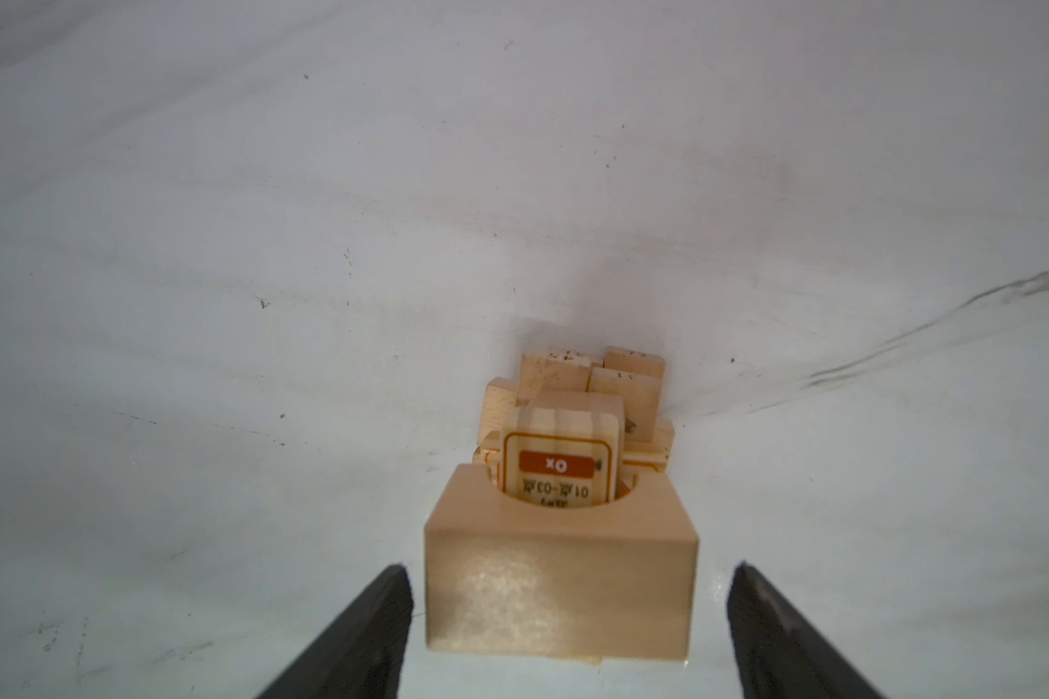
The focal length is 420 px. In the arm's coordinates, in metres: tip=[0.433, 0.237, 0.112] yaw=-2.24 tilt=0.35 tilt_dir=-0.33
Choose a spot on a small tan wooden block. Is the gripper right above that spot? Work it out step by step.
Small tan wooden block: at (542, 581)
Where the gripper would land: (563, 590)
Error right in the image ~ -0.004 m
Error up in the image ~ 0.005 m
Image right, in the arm's axes = (cos(yaw), sin(yaw)) = (cos(-2.24), sin(-2.24)) = (-0.620, -0.784)
Image up, in the arm's axes = (-sin(yaw), cos(yaw)) = (0.784, -0.620)
Move = error right * image right + error up * image up = -0.004 * (-0.620, -0.784) + 0.005 * (0.784, -0.620) = (0.006, 0.000) m
New position = tip + move = (0.433, 0.237) + (0.006, 0.000) = (0.439, 0.237) m
Length of the move = sqrt(0.006**2 + 0.000**2) = 0.006 m
Lined up (within 0.02 m)? 0.006 < 0.02, so yes
